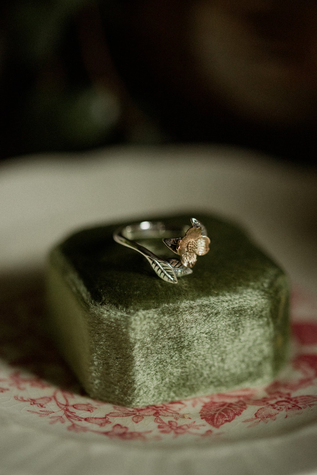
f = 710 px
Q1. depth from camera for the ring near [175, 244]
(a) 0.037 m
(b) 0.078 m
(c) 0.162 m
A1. c

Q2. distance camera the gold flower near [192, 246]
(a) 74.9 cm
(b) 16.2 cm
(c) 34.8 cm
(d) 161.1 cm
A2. b

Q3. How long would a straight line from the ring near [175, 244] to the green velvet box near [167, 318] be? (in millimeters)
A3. 18 mm.

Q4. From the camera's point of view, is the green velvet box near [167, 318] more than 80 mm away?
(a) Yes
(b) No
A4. a

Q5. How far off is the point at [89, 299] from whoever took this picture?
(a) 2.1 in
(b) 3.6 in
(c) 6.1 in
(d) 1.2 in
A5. c

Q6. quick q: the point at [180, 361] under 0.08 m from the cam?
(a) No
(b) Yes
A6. a

